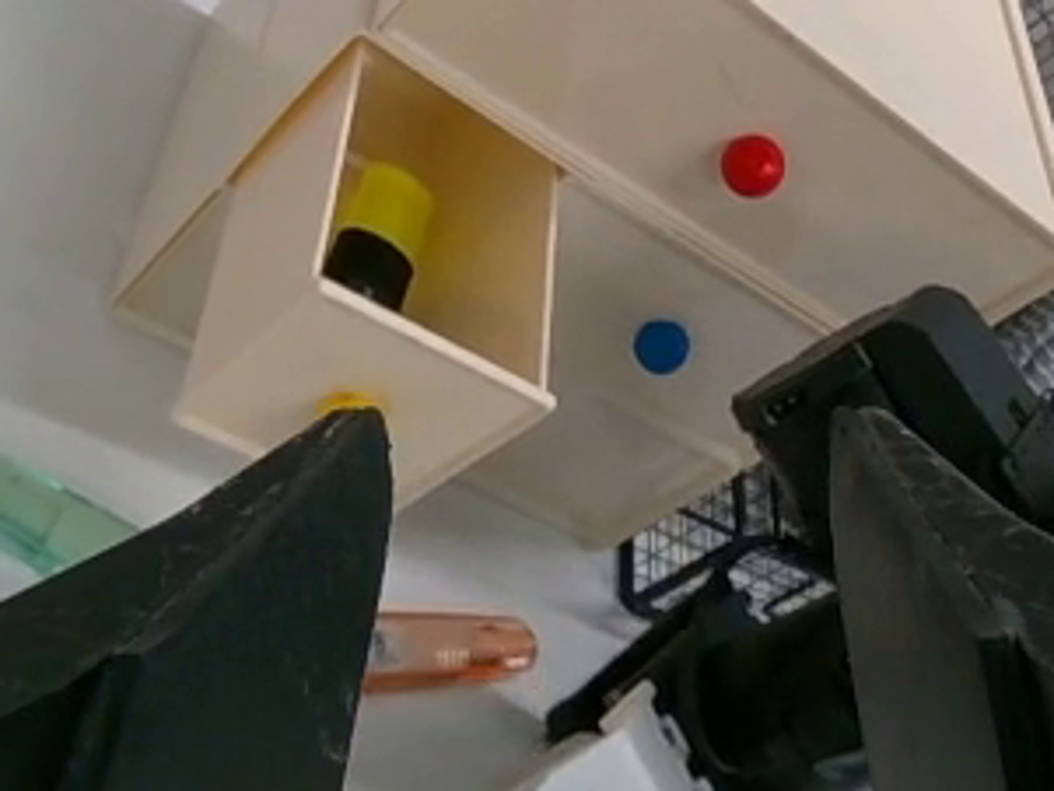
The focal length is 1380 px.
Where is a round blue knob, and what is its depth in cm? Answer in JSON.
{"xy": [663, 344], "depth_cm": 46.9}
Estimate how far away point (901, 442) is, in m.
0.13
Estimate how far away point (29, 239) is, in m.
0.46
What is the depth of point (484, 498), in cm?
54.5
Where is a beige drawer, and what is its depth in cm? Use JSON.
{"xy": [453, 369], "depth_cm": 35.0}
